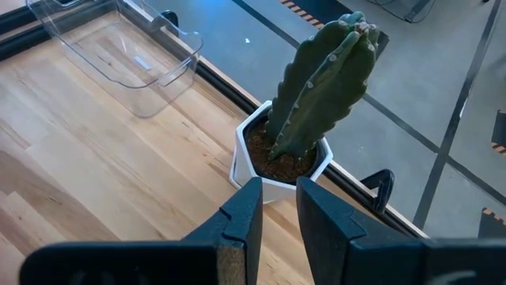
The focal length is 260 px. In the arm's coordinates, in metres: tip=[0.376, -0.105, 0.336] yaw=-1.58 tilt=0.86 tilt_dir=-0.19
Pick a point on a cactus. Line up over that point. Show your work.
Cactus: pixel (322, 86)
Where the gripper would land: (219, 253)
Offset right in the image ≈ 0.056 m
Offset up in the image ≈ 0.108 m
Image right, in the arm's axes = (cos(yaw), sin(yaw)) = (cos(-1.58), sin(-1.58)) = (-0.009, -1.000)
Image up, in the arm's axes = (-sin(yaw), cos(yaw)) = (1.000, -0.009)
Move = offset right × image right + offset up × image up = 0.056 × (-0.009, -1.000) + 0.108 × (1.000, -0.009) = (0.107, -0.057) m
New position = tip + move = (0.376, -0.105) + (0.107, -0.057) = (0.483, -0.162) m
Distance to move = √(0.107² + (-0.057)²) = 0.121 m
Lined up already (within 0.02 m)? 0.121 ≥ 0.02, so no
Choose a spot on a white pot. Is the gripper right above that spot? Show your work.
White pot: pixel (278, 190)
Where the gripper would land: (219, 253)
Offset right in the image ≈ 0.068 m
Offset up in the image ≈ 0.074 m
Image right, in the arm's axes = (cos(yaw), sin(yaw)) = (cos(-1.58), sin(-1.58)) = (-0.009, -1.000)
Image up, in the arm's axes = (-sin(yaw), cos(yaw)) = (1.000, -0.009)
Move = offset right × image right + offset up × image up = 0.068 × (-0.009, -1.000) + 0.074 × (1.000, -0.009) = (0.073, -0.069) m
New position = tip + move = (0.376, -0.105) + (0.073, -0.069) = (0.449, -0.174) m
Distance to move = √(0.073² + (-0.069)²) = 0.100 m
Lined up (within 0.02 m)? 0.100 ≥ 0.02, so no
